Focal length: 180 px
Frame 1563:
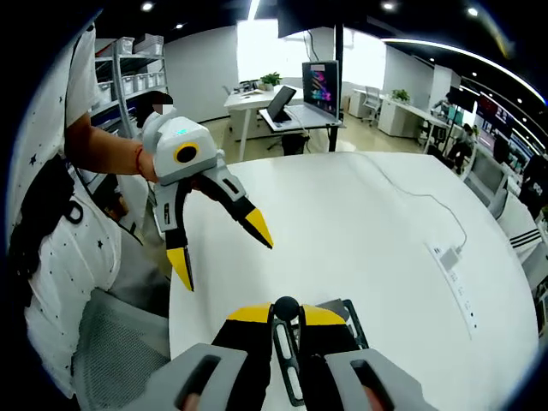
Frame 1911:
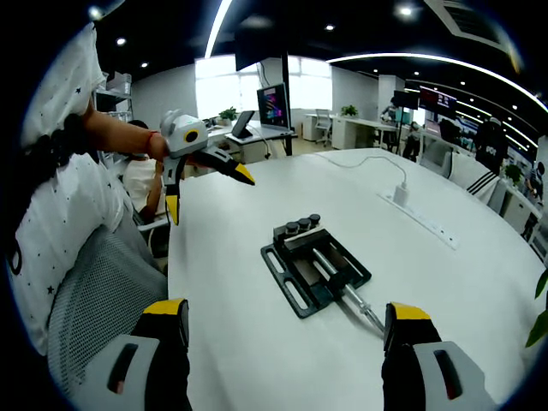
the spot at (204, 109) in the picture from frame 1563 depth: 333.3 centimeters
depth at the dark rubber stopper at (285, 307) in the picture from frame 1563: 11.9 centimeters
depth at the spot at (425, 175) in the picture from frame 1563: 56.5 centimeters
